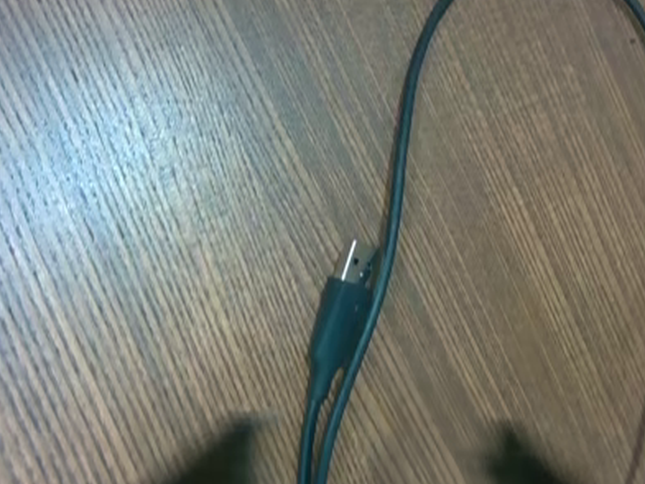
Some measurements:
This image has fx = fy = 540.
**Depth of the point at (183,121) from the viewer?**
Approximately 0.171 m

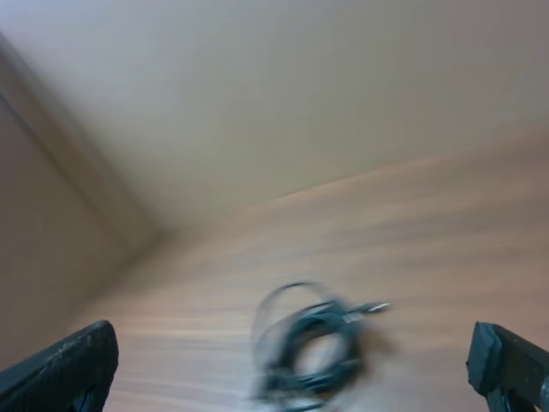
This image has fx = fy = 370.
**Depth of the point at (102,221) from the viewer?**
Approximately 1.037 m

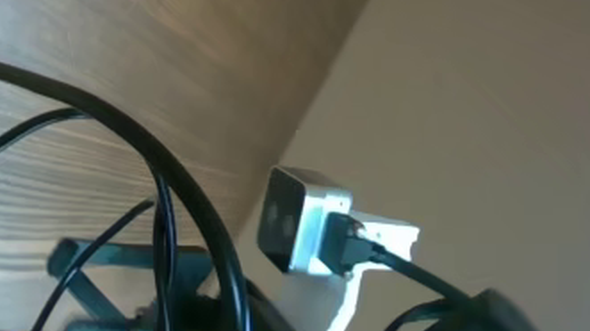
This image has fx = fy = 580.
**Depth of the point at (195,153) from the viewer?**
Approximately 0.674 m

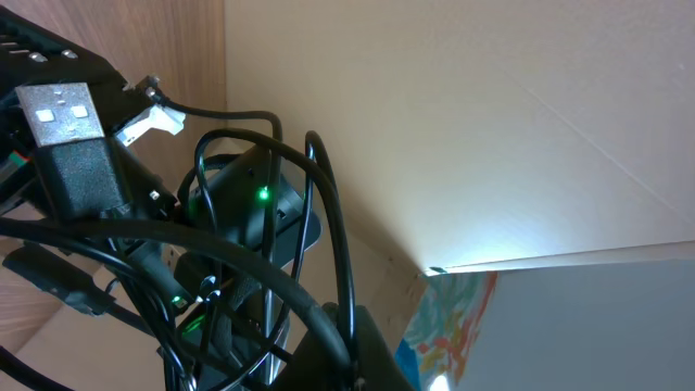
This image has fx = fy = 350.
**Depth of the point at (539,315) from the viewer?**
Approximately 2.634 m

